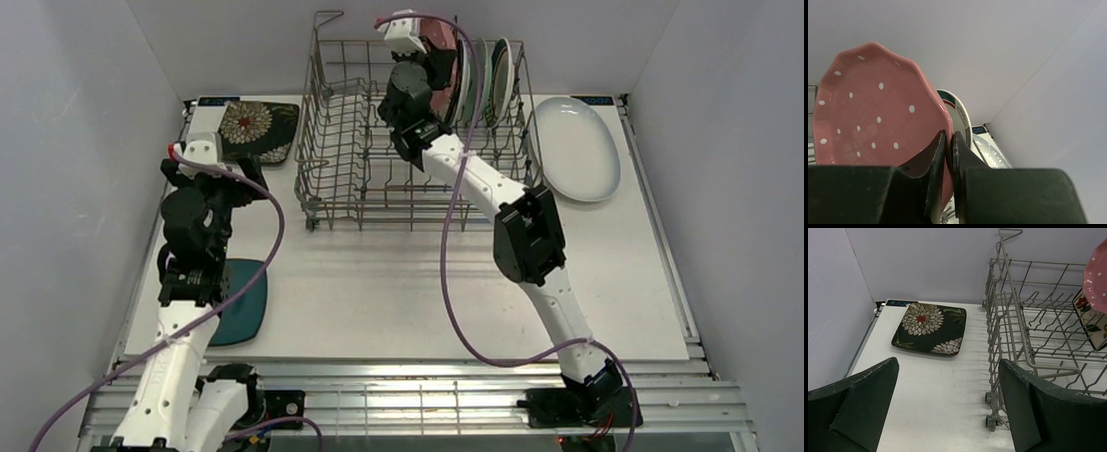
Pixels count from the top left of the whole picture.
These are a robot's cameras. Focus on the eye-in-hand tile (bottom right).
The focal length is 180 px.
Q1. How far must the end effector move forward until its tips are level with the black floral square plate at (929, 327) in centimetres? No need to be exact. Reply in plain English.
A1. To be level with the black floral square plate at (929, 327), the gripper must still advance 31 centimetres.

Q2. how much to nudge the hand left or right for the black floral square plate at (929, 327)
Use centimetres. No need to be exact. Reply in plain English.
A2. The lateral move that lines the hand up with the black floral square plate at (929, 327) is 7 centimetres to the left.

